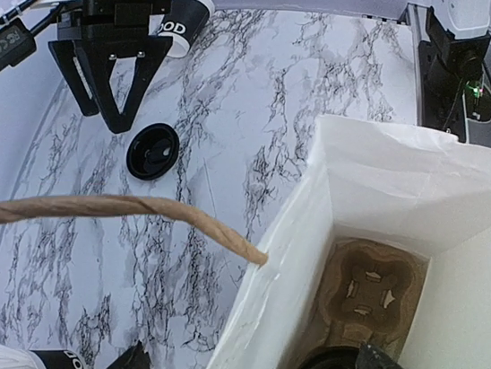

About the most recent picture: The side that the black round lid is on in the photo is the left.
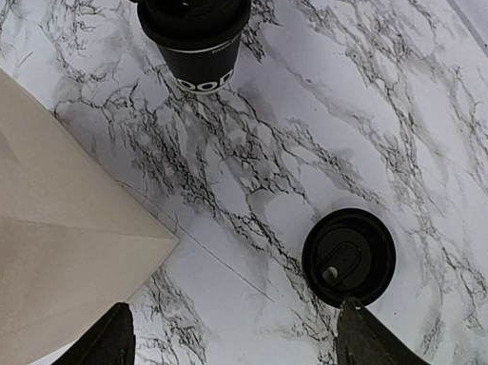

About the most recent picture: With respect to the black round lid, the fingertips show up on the left side of the frame.
